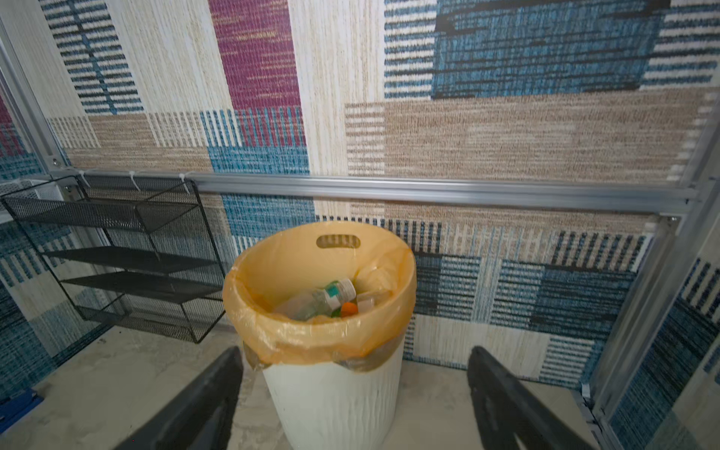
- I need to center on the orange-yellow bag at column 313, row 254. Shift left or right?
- Left
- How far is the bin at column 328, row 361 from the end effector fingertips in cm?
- Approximately 19.4 centimetres
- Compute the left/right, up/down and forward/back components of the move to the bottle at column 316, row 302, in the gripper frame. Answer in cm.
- 6.4 centimetres left, 22.2 centimetres down, 26.8 centimetres forward
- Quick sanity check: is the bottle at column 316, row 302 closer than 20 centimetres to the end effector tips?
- No
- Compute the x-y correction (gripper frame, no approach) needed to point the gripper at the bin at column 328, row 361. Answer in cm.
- 2.6 centimetres left, 15.5 centimetres down
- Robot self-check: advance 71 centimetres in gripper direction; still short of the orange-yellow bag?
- No
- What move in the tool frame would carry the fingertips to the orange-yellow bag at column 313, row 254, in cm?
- 8.0 centimetres left, 19.5 centimetres down, 36.6 centimetres forward
